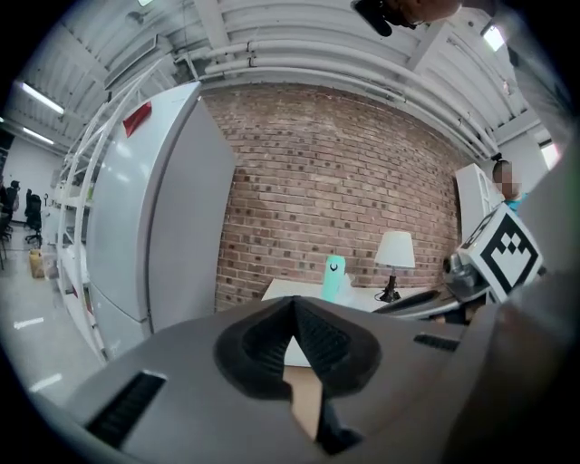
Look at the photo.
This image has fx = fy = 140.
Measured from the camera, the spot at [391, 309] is 142 mm away.
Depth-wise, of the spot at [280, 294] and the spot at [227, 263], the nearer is the spot at [280, 294].
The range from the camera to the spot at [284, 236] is 851 mm.
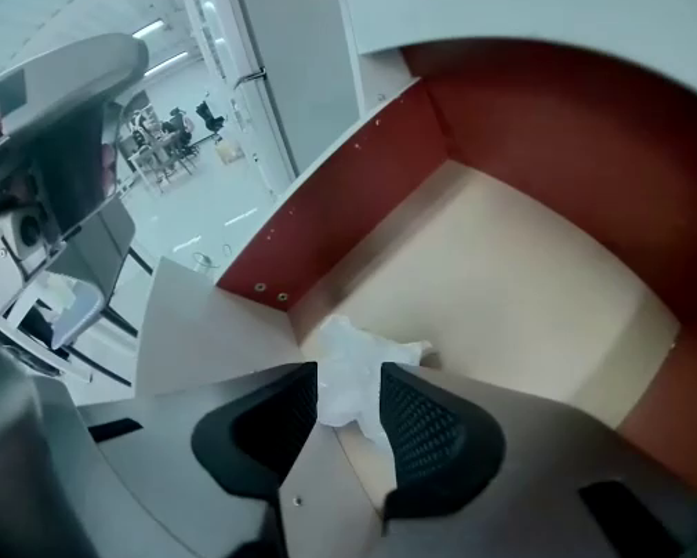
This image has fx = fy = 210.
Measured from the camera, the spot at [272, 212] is 146 mm away.
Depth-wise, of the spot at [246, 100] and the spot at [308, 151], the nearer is the spot at [246, 100].
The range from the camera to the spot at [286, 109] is 376 mm.
